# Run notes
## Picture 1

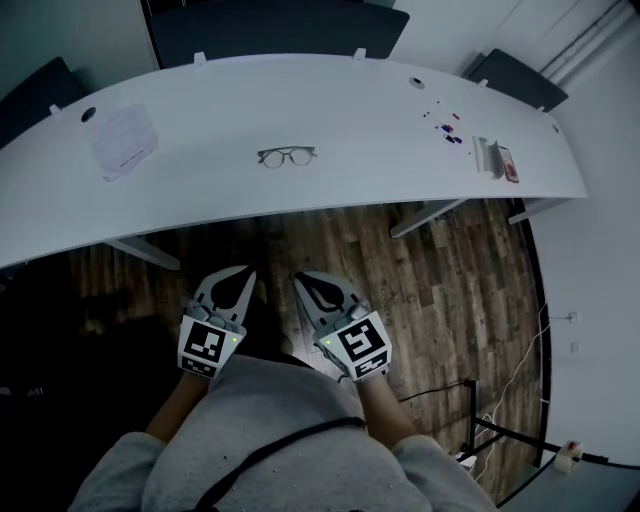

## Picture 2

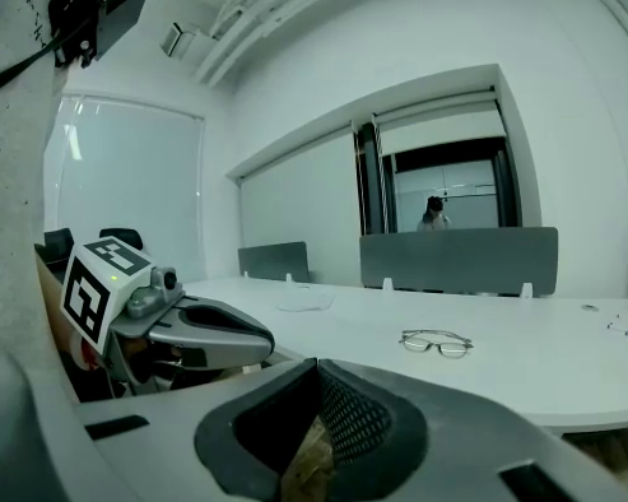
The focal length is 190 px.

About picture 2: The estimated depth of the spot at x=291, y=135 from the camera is 1.320 m.
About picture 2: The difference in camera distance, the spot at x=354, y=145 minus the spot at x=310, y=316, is 0.562 m.
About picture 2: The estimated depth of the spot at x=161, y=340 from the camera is 0.115 m.
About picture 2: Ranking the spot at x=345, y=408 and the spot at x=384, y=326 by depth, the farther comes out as the spot at x=384, y=326.
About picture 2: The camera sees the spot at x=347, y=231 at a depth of 1.241 m.
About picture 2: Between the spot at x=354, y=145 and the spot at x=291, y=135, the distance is 0.488 m.
